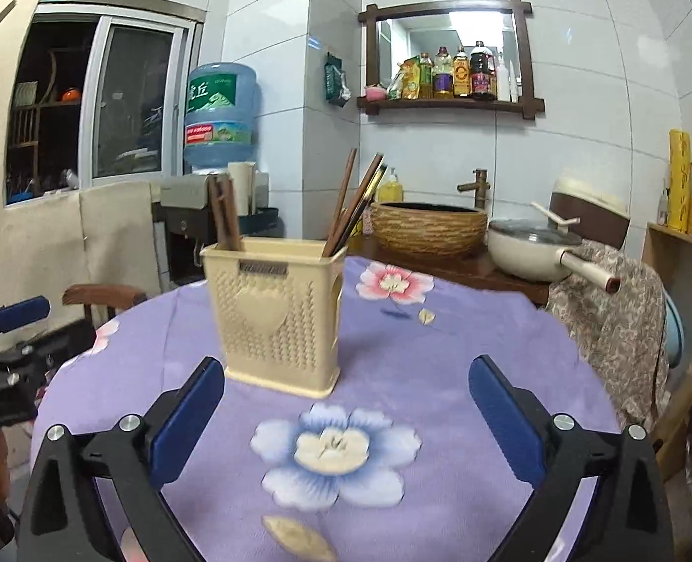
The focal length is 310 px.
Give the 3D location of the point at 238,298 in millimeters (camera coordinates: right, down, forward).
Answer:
(-108, 18, 295)

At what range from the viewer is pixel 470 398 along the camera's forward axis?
29.8 cm

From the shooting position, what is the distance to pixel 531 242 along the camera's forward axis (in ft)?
2.075

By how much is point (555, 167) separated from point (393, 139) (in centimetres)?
68.6

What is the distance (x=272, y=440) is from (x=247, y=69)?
3.656 ft

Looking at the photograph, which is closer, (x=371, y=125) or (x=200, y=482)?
(x=200, y=482)

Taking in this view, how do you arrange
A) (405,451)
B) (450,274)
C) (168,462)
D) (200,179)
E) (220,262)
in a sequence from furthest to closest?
(200,179) → (450,274) → (220,262) → (405,451) → (168,462)

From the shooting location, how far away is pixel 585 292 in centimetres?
58.1

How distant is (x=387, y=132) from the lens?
1.195 m

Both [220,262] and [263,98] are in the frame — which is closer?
[220,262]

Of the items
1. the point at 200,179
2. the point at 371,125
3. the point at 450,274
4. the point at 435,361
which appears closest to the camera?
the point at 435,361

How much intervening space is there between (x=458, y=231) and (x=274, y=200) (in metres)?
0.664

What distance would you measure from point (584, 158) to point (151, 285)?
1.752 metres

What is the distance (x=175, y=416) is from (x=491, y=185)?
122.3 centimetres

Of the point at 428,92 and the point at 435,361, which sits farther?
the point at 428,92

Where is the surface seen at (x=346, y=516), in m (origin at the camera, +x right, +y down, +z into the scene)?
(0.000, 0.173, 0.175)

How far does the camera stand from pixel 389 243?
0.904 meters

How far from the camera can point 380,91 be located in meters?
1.065

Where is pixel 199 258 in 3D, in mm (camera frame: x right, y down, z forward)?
(-519, -76, 998)

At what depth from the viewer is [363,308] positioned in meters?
0.537

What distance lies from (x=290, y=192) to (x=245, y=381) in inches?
32.67

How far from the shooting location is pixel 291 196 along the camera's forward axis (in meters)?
1.040

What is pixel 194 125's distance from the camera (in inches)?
33.51
